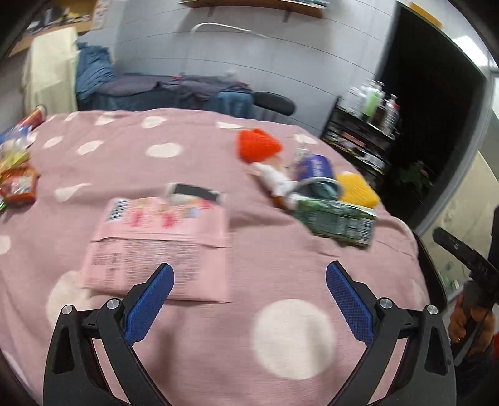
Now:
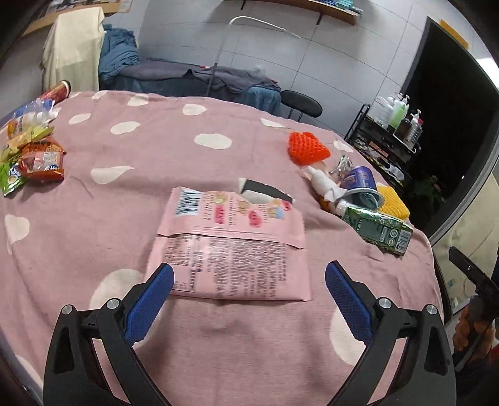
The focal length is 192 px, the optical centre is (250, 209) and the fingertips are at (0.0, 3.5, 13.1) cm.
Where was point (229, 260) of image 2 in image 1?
[140, 260]
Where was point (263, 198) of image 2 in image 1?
[185, 200]
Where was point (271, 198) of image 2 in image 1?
[194, 199]
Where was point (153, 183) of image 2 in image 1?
[99, 196]
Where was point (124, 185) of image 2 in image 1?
[79, 200]
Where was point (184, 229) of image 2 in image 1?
[108, 234]
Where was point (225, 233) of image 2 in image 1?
[139, 235]
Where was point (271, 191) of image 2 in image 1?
[197, 192]
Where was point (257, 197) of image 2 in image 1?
[181, 200]
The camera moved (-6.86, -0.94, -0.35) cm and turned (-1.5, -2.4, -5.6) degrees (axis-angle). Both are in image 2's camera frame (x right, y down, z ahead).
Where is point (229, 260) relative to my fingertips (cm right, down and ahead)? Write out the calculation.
In image 1: (140, 260)
Lens distortion: too large to triangulate
Estimated depth: about 13.6 cm
Right of the camera = (x - centre x) * depth / focal length = (229 - 250) * 13.6 / 192 = -1.5 cm
Down from the camera = (y - centre y) * depth / focal length = (260 - 209) * 13.6 / 192 = 3.6 cm
From the fingertips = (right, down, depth) - fingertips = (-1.5, 3.6, 13.6) - (0.0, 3.5, 13.1) = (-1.5, 0.1, 0.5) cm
Is that point where the fingertips would close? yes
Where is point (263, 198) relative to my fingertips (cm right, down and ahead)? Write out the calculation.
In image 1: (185, 200)
Lens distortion: small
Corrected for the turn = (185, 200) rotated by (1.5, 2.4, 5.6) degrees = (195, 189)
Shift in x = 195 - 263 = -68 px
Pixels from centre = 195 - 250 = -55 px
Depth = (focal length * move right - pixels from centre * move ahead) / shift = (192 * (-6.86) - (-55) * (-0.35)) / (-68) = (-1317.12 - 19.25) / (-68) = -1336.37 / (-68) = 19.7 cm
Right of the camera = (x - centre x) * depth / focal length = (263 - 250) * 19.7 / 192 = 1.3 cm
Down from the camera = (y - centre y) * depth / focal length = (198 - 209) * 19.7 / 192 = -1.1 cm
From the fingertips = (right, down, depth) - fingertips = (1.3, -1.1, 19.7) - (0.0, 3.5, 13.1) = (1.3, -4.6, 6.6) cm
Is that point where the fingertips would close? no
